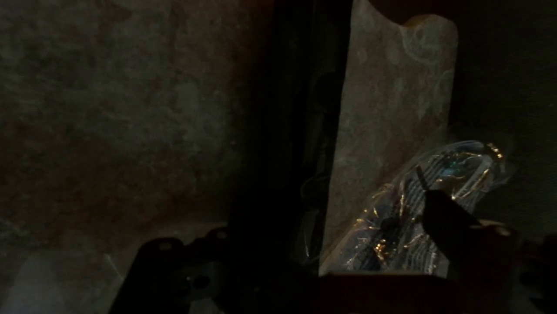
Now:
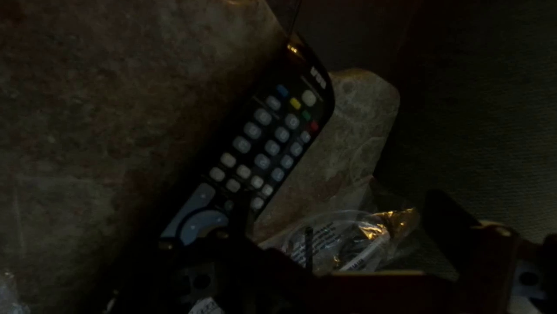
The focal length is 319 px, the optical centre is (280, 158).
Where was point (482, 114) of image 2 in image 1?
[543, 14]
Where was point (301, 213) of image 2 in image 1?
[408, 154]
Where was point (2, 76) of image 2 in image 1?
[233, 101]
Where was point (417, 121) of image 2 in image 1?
[479, 43]
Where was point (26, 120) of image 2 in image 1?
[248, 128]
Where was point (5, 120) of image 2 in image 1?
[239, 131]
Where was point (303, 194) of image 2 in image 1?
[406, 137]
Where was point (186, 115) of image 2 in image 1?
hidden
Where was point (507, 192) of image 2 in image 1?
out of view
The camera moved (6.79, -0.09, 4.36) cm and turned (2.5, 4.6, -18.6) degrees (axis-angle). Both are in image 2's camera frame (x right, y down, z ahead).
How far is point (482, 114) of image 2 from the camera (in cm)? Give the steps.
In image 1: (543, 14)
Lens distortion: small
With the camera's turn undone = (543, 14) rotated by (-2.5, -4.6, 18.6) degrees = (527, 119)
Shift in x = 527 − 482 = 45 px
Pixels from centre = 527 − 280 = 247 px
Depth = (focal length × move right − pixels from centre × move ahead) ÷ shift = (319 × 6.79 − 247 × 4.36) ÷ 45 = (2166.01 − 1076.92) ÷ 45 = 1089.09 ÷ 45 = 24.2 cm
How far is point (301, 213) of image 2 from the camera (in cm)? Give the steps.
In image 1: (408, 154)
Lens distortion: small
With the camera's turn undone = (408, 154) rotated by (-2.5, -4.6, 18.6) degrees = (372, 204)
Shift in x = 372 − 301 = 71 px
Pixels from centre = 372 − 280 = 92 px
Depth = (focal length × move right − pixels from centre × move ahead) ÷ shift = (319 × 6.79 − 92 × 4.36) ÷ 71 = (2166.01 − 401.12) ÷ 71 = 1764.89 ÷ 71 = 24.9 cm
